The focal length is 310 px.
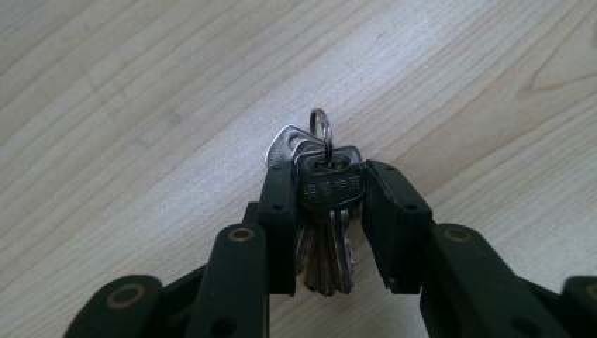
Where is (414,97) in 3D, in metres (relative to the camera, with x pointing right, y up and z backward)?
(0.043, 0.027, -0.114)

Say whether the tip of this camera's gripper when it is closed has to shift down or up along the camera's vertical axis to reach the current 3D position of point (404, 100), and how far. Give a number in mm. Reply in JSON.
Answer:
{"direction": "up", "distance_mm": 33}

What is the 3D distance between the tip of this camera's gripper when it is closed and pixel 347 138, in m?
0.021

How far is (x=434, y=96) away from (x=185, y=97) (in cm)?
9.5

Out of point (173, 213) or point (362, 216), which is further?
point (173, 213)

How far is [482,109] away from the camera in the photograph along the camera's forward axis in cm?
11.2

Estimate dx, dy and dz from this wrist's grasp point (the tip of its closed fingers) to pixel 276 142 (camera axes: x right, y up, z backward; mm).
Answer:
(-18, 17, -2)

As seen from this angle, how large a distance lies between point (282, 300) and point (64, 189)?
98 millimetres

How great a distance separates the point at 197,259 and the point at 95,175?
5.4 cm

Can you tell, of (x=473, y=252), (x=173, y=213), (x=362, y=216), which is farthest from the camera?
(x=173, y=213)

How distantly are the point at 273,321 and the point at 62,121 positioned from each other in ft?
0.380

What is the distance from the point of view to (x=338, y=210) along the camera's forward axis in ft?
0.291

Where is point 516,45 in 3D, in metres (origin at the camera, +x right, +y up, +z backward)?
(0.080, 0.046, -0.112)

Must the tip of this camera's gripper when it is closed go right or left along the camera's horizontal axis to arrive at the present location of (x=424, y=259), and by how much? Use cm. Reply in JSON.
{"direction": "right", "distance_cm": 2.1}

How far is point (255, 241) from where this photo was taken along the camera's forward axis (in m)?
0.069

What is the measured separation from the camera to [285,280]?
0.078 meters

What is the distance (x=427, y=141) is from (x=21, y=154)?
0.528 feet

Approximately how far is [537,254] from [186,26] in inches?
6.20

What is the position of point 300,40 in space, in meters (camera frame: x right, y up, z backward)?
(0.001, 0.050, -0.118)

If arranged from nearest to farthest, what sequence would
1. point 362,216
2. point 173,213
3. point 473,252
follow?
1. point 473,252
2. point 362,216
3. point 173,213

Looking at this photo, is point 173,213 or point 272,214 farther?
point 173,213

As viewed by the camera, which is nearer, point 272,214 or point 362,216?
point 272,214

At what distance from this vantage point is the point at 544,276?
0.109m

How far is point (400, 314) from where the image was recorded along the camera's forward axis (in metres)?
0.111

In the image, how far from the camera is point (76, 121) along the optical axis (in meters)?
0.123

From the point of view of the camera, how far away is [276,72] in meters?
0.118

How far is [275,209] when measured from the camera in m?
0.075
